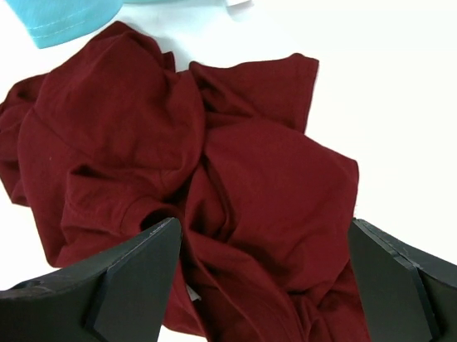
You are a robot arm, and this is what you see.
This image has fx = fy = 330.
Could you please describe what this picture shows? A crumpled dark red piece of fabric lies on a white surface between two dark gripper fingers, with part of a light teal object at the top left.
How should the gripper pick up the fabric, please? Gently pinch a raised fold.
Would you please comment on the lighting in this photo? The lighting is bright, and the white surface looks almost washed out.
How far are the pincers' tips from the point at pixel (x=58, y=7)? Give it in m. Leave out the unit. 0.176
